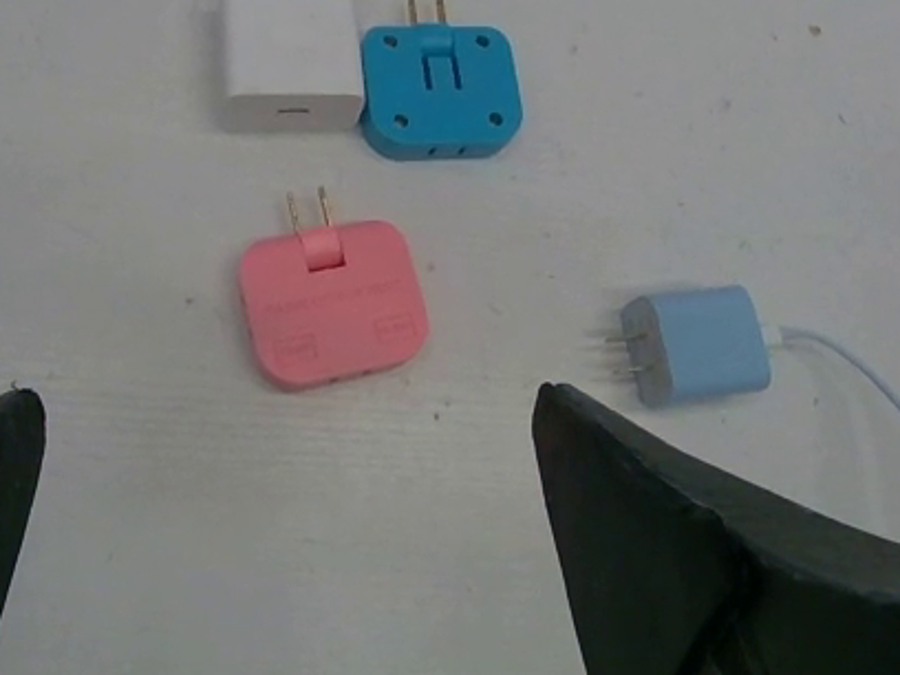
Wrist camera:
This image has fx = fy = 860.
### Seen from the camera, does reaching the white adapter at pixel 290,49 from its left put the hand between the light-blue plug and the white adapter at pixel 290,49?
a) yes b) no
b)

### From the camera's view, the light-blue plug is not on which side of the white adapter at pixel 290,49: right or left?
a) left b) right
a)

